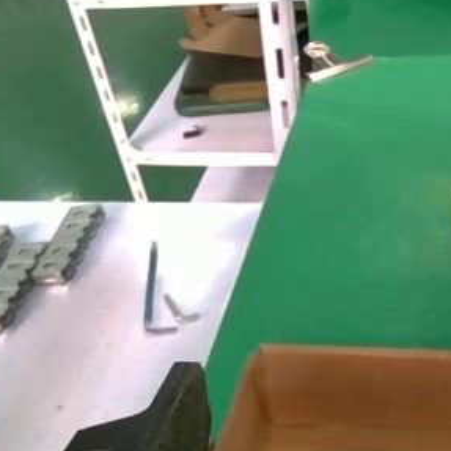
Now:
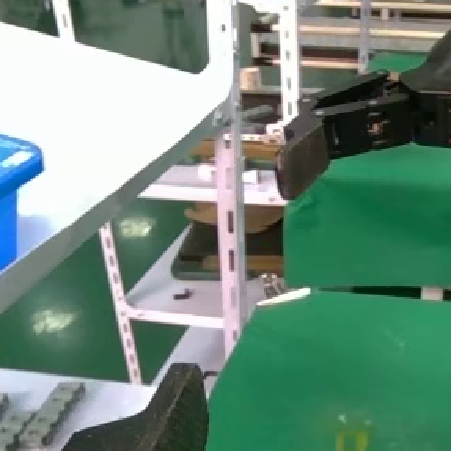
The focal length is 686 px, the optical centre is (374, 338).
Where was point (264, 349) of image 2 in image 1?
[330, 126]
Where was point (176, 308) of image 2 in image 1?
[190, 147]
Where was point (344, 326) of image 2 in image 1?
[429, 90]
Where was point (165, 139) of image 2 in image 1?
out of view
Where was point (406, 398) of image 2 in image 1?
out of view
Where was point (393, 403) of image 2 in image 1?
out of view
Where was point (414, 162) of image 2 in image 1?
out of view
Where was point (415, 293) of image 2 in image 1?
out of view
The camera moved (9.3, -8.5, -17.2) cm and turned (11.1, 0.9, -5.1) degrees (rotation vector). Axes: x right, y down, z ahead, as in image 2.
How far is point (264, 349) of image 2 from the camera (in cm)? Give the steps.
In image 1: (330, 126)
Lens distortion: small
Corrected for the turn = (330, 126) rotated by (-11.1, -0.9, 5.1) degrees = (334, 261)
Disparity in y = 261 − 349 = -88 px
Pixels from centre = 261 − 338 = -77 px
Depth = (focal length × move down − pixels from centre × move ahead) ÷ disparity = (686 × (-8.5) − (-77) × (-17.2)) ÷ (-88) = (-5831 − 1324.4) ÷ (-88) = -7155.4 ÷ (-88) = 81.3 cm
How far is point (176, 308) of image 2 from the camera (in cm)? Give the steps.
In image 1: (190, 147)
Lens distortion: small
Corrected for the turn = (190, 147) rotated by (-11.1, -0.9, 5.1) degrees = (197, 268)
Disparity in y = 268 − 308 = -40 px
Pixels from centre = 268 − 338 = -70 px
Depth = (focal length × move down − pixels from centre × move ahead) ÷ disparity = (686 × (-8.5) − (-70) × (-17.2)) ÷ (-40) = (-5831 − 1204) ÷ (-40) = -7035 ÷ (-40) = 175.9 cm
